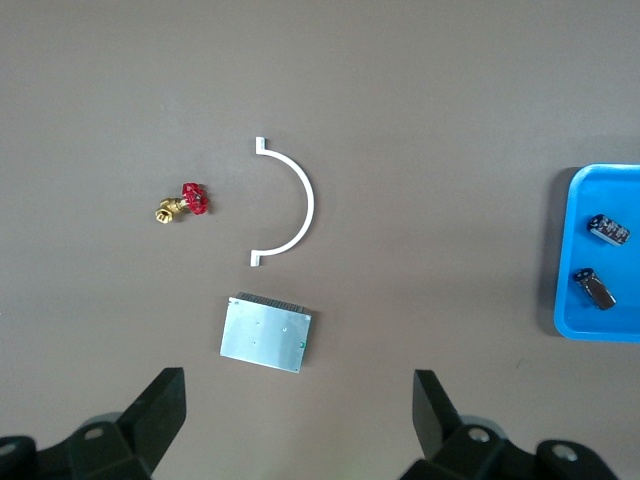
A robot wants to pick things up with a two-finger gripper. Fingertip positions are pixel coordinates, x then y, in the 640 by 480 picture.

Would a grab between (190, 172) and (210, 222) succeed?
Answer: Yes

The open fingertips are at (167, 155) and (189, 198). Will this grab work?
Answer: No

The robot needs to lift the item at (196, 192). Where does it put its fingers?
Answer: [[186, 178], [210, 217]]

